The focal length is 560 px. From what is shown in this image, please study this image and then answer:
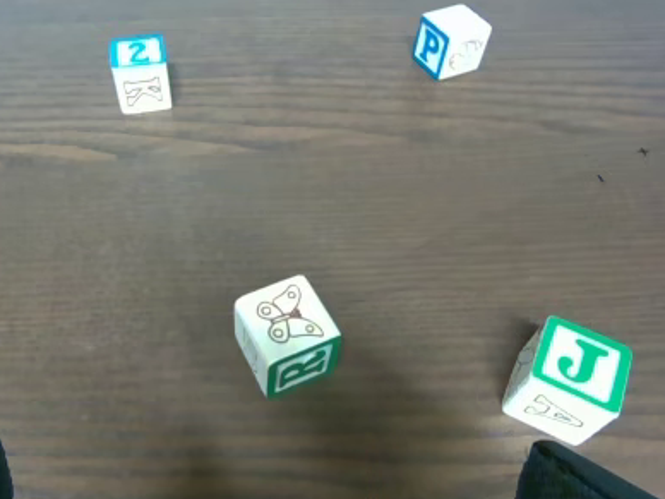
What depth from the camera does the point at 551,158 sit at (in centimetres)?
32.0

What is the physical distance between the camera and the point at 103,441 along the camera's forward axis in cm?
19.4

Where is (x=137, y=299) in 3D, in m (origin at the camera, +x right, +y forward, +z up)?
(-0.085, 0.234, -0.022)

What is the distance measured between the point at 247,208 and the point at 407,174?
0.284ft

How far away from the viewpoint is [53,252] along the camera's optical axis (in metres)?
0.244

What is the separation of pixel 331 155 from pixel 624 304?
6.10 inches

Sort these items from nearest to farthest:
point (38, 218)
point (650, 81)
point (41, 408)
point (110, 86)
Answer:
point (41, 408), point (38, 218), point (110, 86), point (650, 81)

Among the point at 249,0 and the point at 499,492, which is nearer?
the point at 499,492

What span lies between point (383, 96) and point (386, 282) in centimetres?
13.6

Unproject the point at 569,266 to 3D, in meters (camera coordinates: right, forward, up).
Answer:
(0.108, 0.272, -0.008)

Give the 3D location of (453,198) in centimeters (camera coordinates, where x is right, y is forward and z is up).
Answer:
(6.0, 29.3, 2.6)

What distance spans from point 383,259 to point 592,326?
9.2 centimetres

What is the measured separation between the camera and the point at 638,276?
10.73 inches

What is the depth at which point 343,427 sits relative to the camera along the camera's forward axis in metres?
0.209

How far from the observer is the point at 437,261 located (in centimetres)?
26.6

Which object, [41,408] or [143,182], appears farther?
[143,182]

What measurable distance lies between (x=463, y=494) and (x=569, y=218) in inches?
6.07

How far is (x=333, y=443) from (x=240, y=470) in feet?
0.116

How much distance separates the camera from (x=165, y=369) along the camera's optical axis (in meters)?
0.215

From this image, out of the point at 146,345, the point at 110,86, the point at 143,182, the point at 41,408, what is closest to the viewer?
the point at 41,408

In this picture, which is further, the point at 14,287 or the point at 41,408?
the point at 14,287

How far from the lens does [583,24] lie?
1.354ft

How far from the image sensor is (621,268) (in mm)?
275
